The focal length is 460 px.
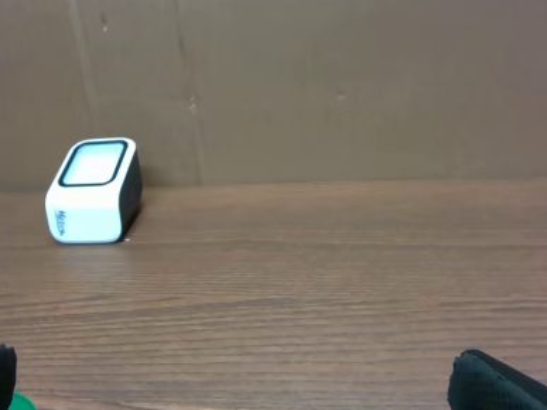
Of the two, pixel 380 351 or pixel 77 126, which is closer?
pixel 380 351

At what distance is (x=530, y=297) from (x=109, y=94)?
1.742 ft

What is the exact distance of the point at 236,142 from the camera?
2.019 feet

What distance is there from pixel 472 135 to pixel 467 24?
13.1cm

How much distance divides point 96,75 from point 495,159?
20.65 inches

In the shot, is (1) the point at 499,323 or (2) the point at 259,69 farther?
(2) the point at 259,69

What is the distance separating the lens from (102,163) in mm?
532

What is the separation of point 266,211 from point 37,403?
32.6 cm

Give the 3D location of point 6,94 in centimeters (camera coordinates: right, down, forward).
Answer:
(-38.0, -15.8, 61.7)

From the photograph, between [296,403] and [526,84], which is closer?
[296,403]

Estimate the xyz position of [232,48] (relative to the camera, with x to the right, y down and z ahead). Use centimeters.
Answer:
(-5.2, -19.3, 56.4)

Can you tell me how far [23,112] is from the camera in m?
0.626

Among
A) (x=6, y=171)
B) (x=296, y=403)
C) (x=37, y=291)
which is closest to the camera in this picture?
(x=296, y=403)

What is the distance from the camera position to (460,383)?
0.095 metres

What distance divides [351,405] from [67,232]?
14.31 inches

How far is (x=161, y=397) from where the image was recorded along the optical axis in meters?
0.313

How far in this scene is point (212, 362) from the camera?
1.122ft

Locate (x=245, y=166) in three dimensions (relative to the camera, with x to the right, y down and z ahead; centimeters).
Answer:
(-4.1, -5.3, 63.0)

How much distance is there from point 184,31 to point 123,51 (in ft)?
0.284

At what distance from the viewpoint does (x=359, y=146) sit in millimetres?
603

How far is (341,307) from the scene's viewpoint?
39.3cm

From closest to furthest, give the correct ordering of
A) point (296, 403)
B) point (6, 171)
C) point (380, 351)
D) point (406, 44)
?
1. point (296, 403)
2. point (380, 351)
3. point (406, 44)
4. point (6, 171)

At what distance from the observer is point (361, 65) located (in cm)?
56.0
